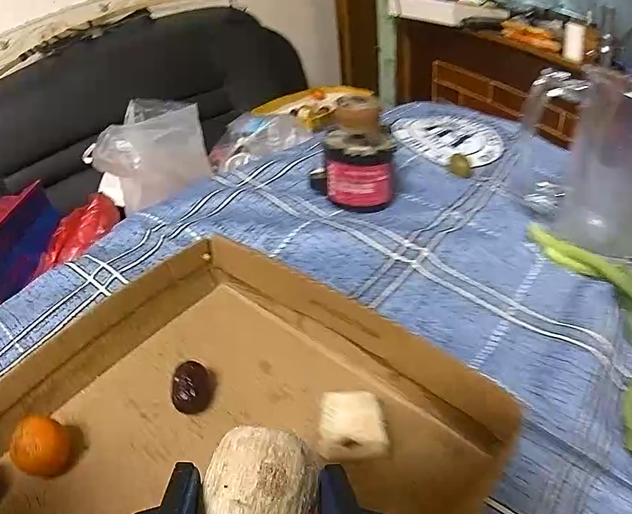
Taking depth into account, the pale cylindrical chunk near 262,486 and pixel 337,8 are 142.4 cm apart.
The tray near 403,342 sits 19.2 cm from the camera.
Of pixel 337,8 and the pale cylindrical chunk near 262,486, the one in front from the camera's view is the pale cylindrical chunk near 262,486.
